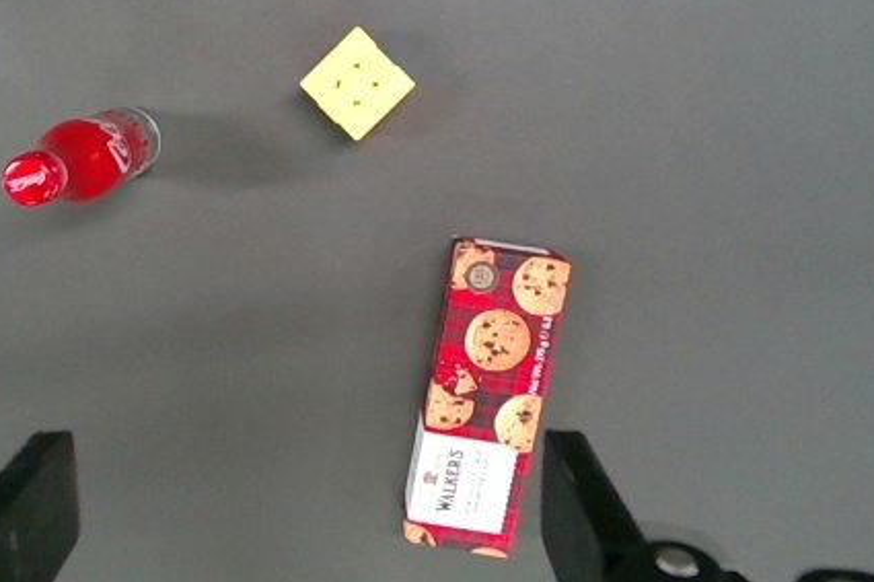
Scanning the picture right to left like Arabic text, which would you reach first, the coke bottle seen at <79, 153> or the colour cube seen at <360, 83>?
the colour cube
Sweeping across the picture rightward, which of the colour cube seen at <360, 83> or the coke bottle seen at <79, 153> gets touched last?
the colour cube
